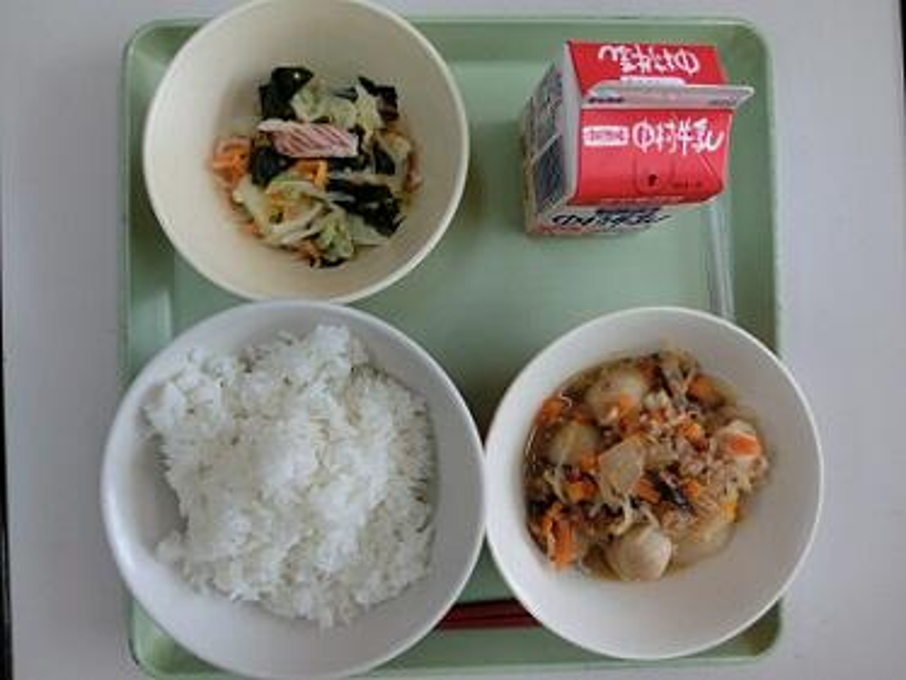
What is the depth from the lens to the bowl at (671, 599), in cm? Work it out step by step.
Opposite edges: (653, 307), (653, 660)
True span across the line of sight ≈ 16.1 cm
Apparent span = 660 - 307 = 353 px
Focal length ≈ 630 px
Depth = focal length × true span / apparent span = 630 × 16.1 / 353 = 28.7 cm
